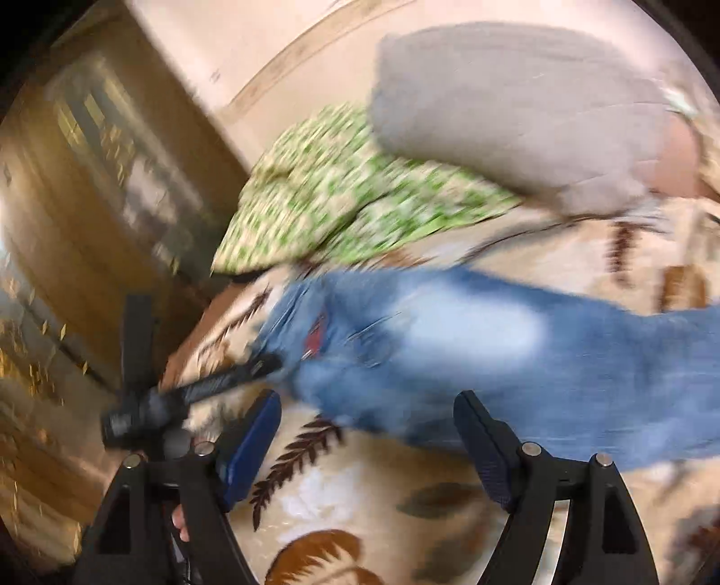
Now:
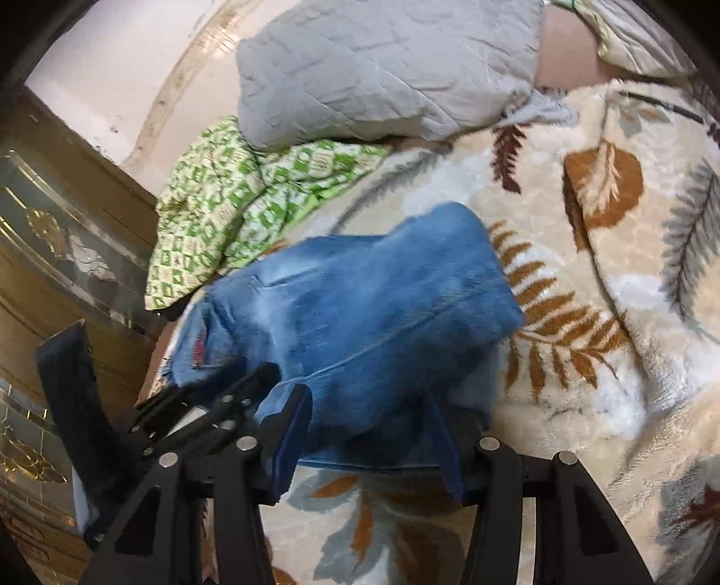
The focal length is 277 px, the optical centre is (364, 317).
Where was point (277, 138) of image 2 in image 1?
[417, 148]
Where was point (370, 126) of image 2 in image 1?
[512, 177]
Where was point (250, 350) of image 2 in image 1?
[382, 353]
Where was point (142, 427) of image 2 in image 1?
moved
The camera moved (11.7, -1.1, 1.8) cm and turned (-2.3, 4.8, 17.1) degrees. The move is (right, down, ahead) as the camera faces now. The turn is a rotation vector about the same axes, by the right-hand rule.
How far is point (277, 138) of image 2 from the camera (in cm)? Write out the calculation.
Same point in image 1: (417, 148)
Lens distortion: too large to triangulate
Estimated depth ~ 40.0 cm
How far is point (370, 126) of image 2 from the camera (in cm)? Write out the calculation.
Same point in image 1: (512, 177)
Lens distortion: too large to triangulate
Estimated depth ~ 31.8 cm
